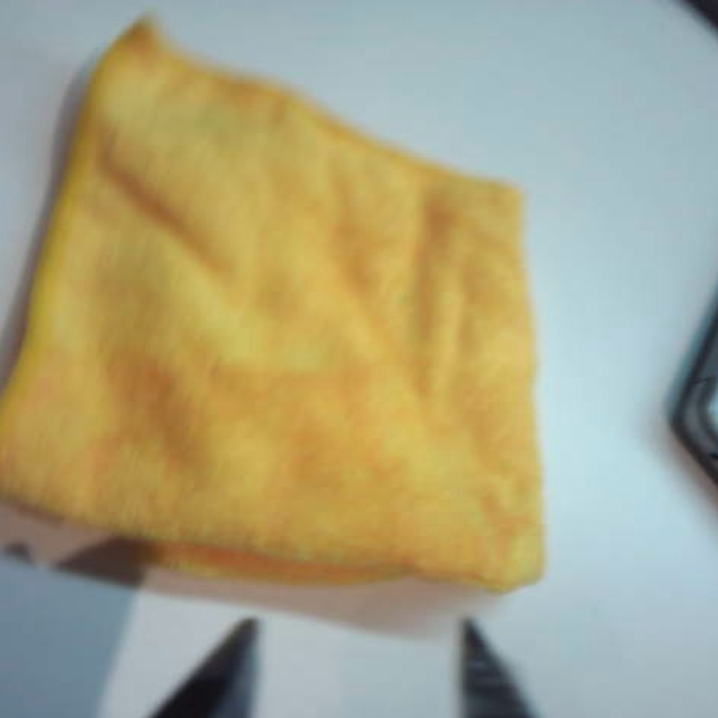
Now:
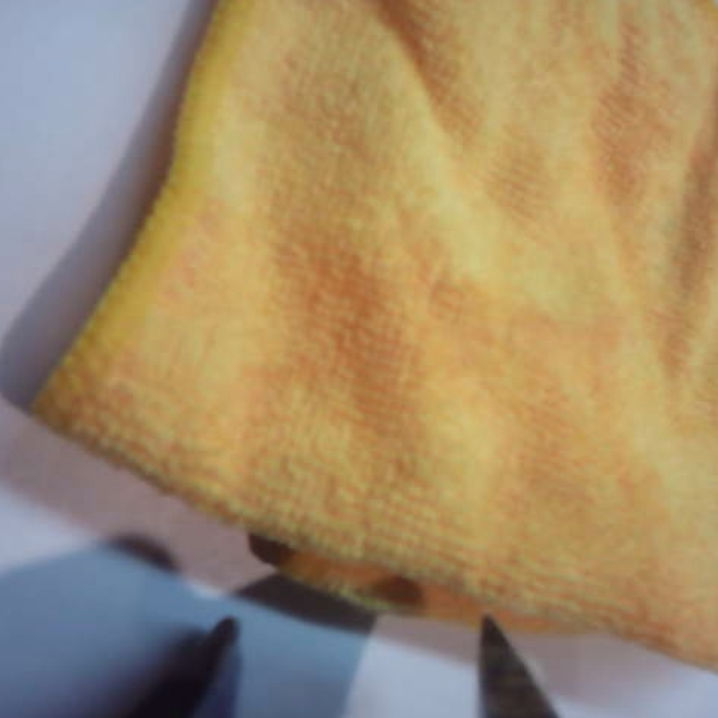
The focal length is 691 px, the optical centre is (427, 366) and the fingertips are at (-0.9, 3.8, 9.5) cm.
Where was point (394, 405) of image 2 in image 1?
[190, 445]
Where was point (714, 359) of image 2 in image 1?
[453, 381]
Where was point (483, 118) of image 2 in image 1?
[237, 264]
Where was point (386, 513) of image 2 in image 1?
[191, 509]
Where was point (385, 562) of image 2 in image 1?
[197, 539]
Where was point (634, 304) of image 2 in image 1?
[385, 356]
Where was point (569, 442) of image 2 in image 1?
[325, 449]
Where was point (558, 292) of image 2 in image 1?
[313, 358]
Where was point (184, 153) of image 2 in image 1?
[34, 324]
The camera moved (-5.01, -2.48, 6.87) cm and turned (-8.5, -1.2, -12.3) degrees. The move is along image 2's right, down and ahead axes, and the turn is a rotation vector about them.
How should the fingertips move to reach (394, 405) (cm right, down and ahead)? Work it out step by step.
Match in image 1: (190, 445)
Lens distortion: small
With the camera's turn undone = (190, 445) rotated by (8.5, 1.2, 12.3) degrees = (206, 292)
Shift in x = 206 − 394 = -188 px
Pixels from centre = 206 − 427 = -221 px
Depth = (focal length × move right − pixels from centre × move ahead) / shift = (691 × (-5.01) − (-221) × 6.87) / (-188) = (-3461.91 − (-1518.27)) / (-188) = -1943.64 / (-188) = 10.3 cm
Right of the camera = (x − centre x) × depth / focal length = (394 − 427) × 10.3 / 691 = -0.5 cm
Down from the camera = (y − centre y) × depth / focal length = (405 − 366) × 10.3 / 691 = 0.6 cm
From the fingertips = (right, down, depth) − fingertips = (-0.5, 0.6, 10.3) − (-0.9, 3.8, 9.5) = (0.4, -3.2, 0.8) cm
Would closing now pinch that exact spot? no
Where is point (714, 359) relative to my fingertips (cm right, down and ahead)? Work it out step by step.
Match in image 1: (453, 381)
Lens distortion: small
With the camera's turn undone = (453, 381) rotated by (8.5, 1.2, 12.3) degrees = (475, 286)
Shift in x = 475 − 714 = -239 px
Pixels from centre = 475 − 427 = 48 px
Depth = (focal length × move right − pixels from centre × move ahead) / shift = (691 × (-5.01) − 48 × 6.87) / (-239) = (-3461.91 − 329.76) / (-239) = -3791.67 / (-239) = 15.9 cm
Right of the camera = (x − centre x) × depth / focal length = (714 − 427) × 15.9 / 691 = 6.6 cm
Down from the camera = (y − centre y) × depth / focal length = (359 − 366) × 15.9 / 691 = -0.2 cm
From the fingertips = (right, down, depth) − fingertips = (6.6, -0.2, 15.9) − (-0.9, 3.8, 9.5) = (7.5, -4.0, 6.4) cm
Would closing now pinch that exact spot? no
